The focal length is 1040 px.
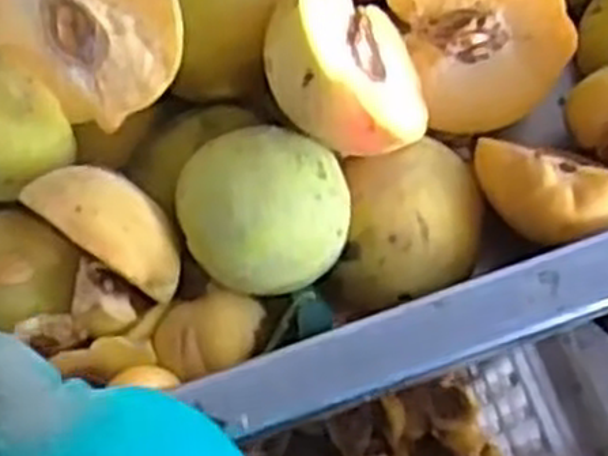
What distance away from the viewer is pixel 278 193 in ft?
1.072

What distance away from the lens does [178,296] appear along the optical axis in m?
0.348

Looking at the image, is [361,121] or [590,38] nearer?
[361,121]

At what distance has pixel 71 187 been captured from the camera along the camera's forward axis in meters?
0.325

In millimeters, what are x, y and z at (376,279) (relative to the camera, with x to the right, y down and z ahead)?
(24, 17, 349)

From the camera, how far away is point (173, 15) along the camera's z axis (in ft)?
1.056

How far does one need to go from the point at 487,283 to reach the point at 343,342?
0.048m

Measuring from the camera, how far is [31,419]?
235 mm

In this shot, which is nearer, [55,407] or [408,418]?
[55,407]

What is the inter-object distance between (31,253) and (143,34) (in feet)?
0.272

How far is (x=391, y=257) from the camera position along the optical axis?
34.5 centimetres

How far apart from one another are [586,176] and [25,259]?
0.185 meters

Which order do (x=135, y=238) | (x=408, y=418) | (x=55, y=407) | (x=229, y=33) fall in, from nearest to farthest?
(x=55, y=407) < (x=135, y=238) < (x=229, y=33) < (x=408, y=418)

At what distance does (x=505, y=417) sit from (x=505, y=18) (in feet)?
0.980

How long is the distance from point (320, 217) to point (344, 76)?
45 mm

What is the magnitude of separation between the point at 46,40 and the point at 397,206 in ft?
0.417

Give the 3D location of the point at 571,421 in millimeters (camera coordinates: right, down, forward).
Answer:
(124, 89, 494)

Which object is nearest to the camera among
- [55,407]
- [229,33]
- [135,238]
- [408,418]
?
[55,407]

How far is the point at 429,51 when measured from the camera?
36.9 cm

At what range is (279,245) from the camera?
0.329 metres

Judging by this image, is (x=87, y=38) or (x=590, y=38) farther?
(x=590, y=38)

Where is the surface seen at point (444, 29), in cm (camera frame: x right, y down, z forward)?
(5.0, -7.1, 36.7)

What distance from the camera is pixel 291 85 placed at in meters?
0.326
